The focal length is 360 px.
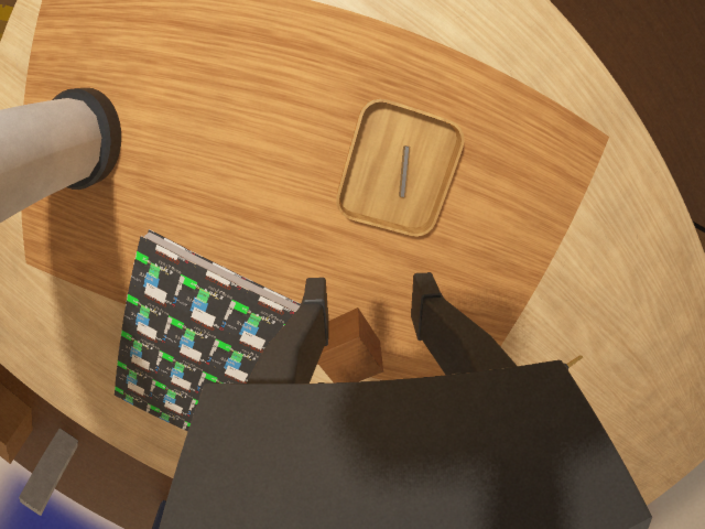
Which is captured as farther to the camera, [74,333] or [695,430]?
[695,430]

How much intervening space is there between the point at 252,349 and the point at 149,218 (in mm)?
154

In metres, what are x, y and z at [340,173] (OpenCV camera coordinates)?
(-0.009, -0.070, 0.273)

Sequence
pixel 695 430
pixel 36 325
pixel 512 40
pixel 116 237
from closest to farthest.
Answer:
pixel 512 40 < pixel 116 237 < pixel 36 325 < pixel 695 430

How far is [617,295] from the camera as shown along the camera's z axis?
328 millimetres

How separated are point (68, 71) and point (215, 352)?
303 millimetres

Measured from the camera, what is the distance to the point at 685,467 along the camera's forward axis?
0.603 metres

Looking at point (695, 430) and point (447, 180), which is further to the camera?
point (695, 430)

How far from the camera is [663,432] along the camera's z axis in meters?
0.479

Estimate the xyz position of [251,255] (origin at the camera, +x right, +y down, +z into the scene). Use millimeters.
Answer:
(-86, -8, 302)

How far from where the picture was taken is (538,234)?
296 millimetres

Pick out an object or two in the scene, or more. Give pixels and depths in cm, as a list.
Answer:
- book (190, 328): 31.8 cm
- cube (351, 349): 29.2 cm
- tray (383, 164): 26.7 cm

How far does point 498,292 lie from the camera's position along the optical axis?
12.66 inches

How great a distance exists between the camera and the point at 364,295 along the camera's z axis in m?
0.321

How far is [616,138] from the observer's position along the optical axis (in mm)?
254

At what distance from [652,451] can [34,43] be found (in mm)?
1151

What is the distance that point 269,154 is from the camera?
26.5 centimetres

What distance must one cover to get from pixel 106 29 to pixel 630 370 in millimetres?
703
